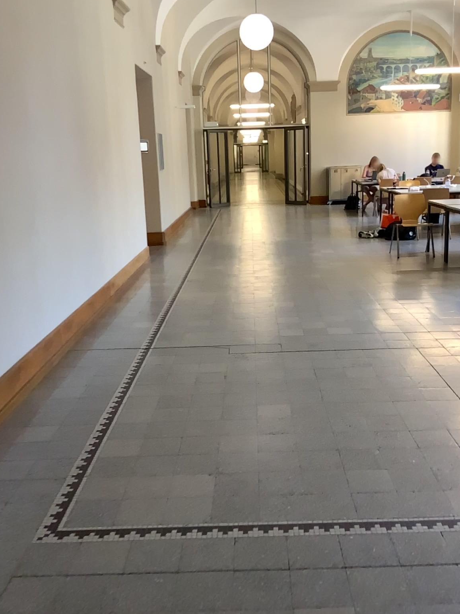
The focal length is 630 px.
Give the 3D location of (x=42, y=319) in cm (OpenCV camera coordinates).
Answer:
(-132, 9, 449)

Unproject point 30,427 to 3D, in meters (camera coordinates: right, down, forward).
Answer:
(-1.10, 0.67, 3.58)

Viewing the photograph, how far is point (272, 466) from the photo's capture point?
3.03 m

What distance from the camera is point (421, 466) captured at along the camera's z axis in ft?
9.74

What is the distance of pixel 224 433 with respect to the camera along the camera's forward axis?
341cm

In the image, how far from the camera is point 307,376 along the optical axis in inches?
164

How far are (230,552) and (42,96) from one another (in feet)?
11.8

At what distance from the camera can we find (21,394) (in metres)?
3.98

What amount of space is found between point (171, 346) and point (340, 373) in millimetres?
1413

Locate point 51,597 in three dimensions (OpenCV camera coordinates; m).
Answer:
(-0.61, 0.99, 2.22)

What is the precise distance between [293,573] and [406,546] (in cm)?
45

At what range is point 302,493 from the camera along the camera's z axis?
9.16 ft

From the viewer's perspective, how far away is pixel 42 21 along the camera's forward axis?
4.67 m

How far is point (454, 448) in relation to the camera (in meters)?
3.13

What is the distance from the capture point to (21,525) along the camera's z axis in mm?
2653

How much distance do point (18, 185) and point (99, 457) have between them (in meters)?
1.88
